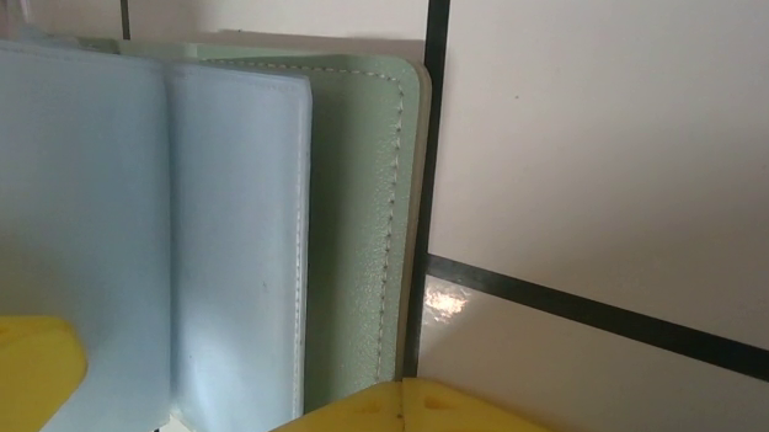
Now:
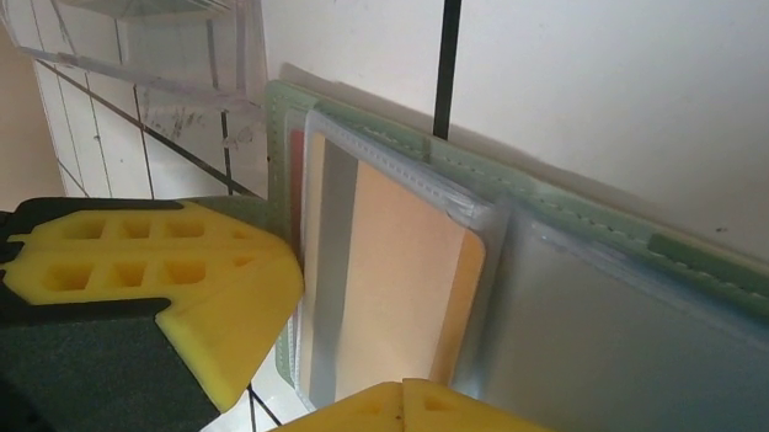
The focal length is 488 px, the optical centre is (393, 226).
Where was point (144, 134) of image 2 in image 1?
out of view
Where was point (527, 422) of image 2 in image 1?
on the gripper
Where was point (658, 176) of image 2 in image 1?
[213, 9]
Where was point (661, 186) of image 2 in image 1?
[215, 15]
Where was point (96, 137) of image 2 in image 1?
out of view
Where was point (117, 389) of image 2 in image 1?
out of view
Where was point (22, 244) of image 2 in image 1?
out of view
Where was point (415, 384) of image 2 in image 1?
on the gripper
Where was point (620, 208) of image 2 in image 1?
[204, 38]
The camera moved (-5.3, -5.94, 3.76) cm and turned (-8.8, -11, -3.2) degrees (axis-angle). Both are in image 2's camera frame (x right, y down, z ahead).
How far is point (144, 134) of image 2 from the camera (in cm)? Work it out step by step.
In image 1: out of view, so can't triangulate
Depth ≈ 24.2 cm
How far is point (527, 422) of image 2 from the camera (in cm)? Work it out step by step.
In image 1: it moves with the camera, so can't triangulate
Depth ≈ 7.2 cm
